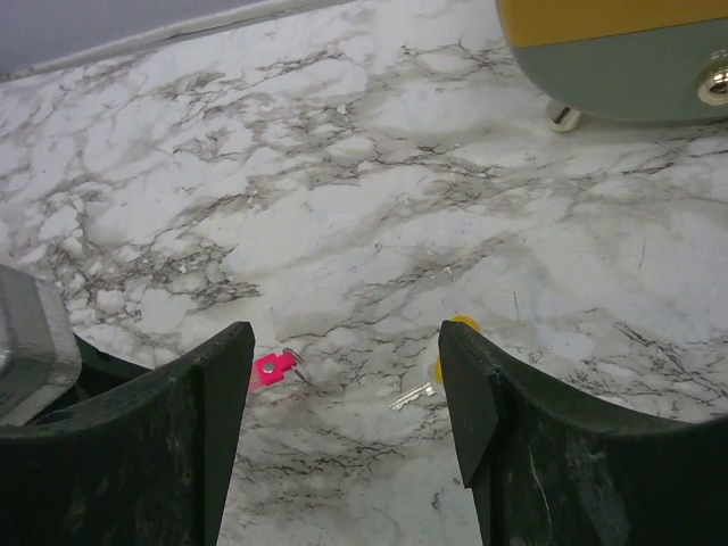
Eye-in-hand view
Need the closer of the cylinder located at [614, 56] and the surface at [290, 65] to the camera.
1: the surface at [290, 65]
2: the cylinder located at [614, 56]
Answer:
2
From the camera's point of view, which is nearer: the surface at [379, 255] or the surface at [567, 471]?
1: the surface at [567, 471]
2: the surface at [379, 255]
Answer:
1
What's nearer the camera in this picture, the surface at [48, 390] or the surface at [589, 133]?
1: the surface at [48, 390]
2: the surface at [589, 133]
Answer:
1
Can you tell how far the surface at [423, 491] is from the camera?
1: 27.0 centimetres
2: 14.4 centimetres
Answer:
1
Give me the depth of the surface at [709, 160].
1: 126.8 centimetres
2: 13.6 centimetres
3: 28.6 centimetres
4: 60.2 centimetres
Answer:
3
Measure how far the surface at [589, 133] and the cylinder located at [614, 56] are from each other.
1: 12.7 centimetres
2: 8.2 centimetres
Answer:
2
